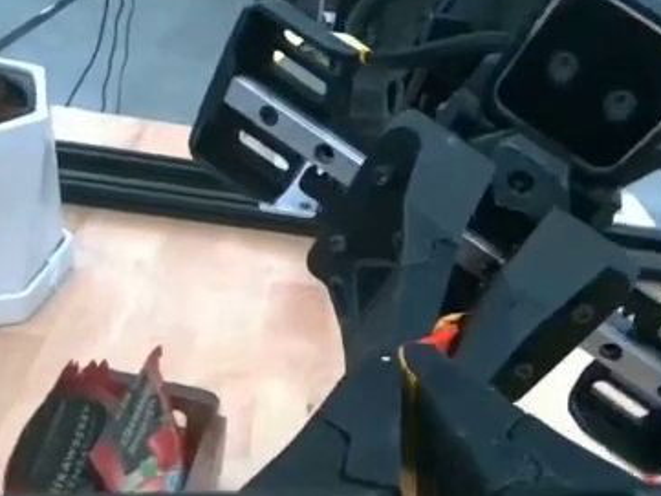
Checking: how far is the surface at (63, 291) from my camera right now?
42.2 centimetres.

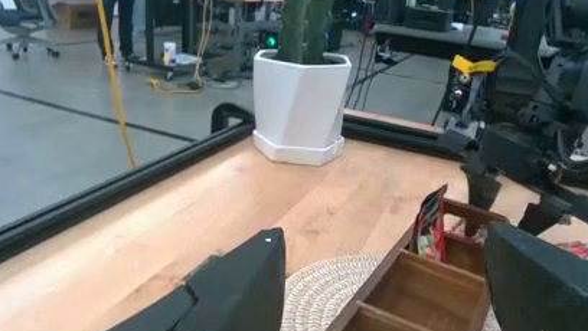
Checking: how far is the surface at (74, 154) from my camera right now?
270.2 centimetres.

